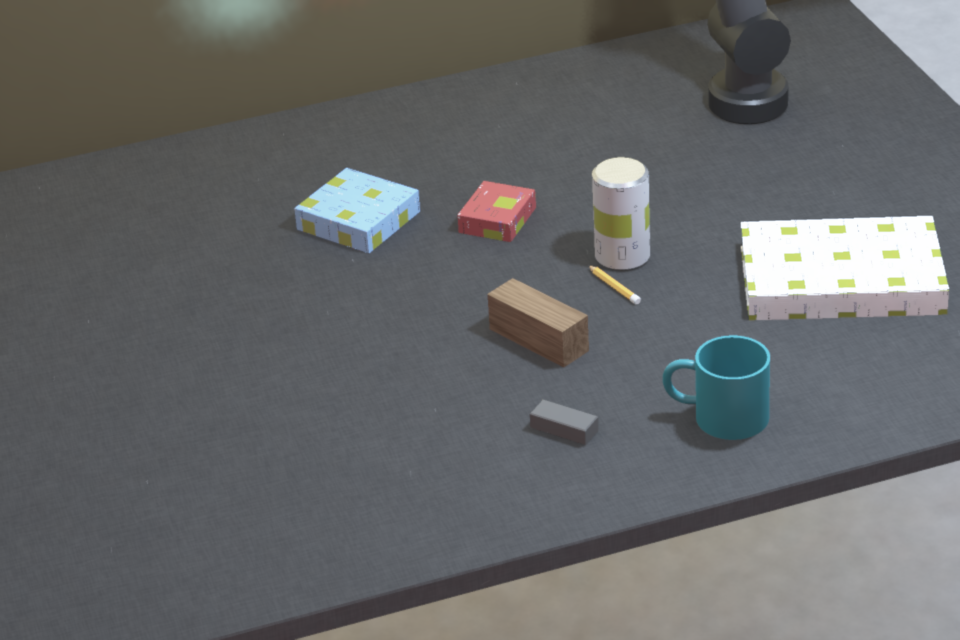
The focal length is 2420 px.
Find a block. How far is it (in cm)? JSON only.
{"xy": [538, 322], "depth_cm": 272.3}
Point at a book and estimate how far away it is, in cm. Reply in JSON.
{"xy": [843, 268], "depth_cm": 279.6}
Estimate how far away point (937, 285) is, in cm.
275.7
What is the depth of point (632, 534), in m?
2.50
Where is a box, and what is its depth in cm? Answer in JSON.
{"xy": [357, 210], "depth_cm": 296.4}
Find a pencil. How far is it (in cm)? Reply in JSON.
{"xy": [615, 285], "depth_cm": 284.2}
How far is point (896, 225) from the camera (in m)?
2.86
